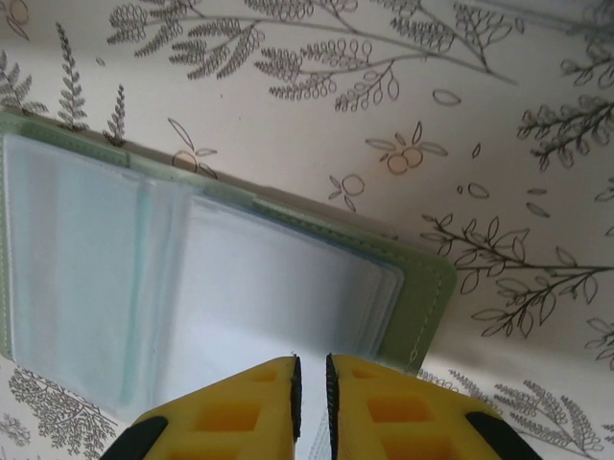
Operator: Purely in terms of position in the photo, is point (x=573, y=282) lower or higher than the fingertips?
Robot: Point (x=573, y=282) is higher in the photo.
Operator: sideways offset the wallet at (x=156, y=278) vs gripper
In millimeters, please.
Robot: Looks like 50 mm to the left.
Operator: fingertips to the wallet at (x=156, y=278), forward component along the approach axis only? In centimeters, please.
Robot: 3.3 cm ahead.
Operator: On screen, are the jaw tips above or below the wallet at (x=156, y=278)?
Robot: The jaw tips appear below the wallet at (x=156, y=278) in the photo.
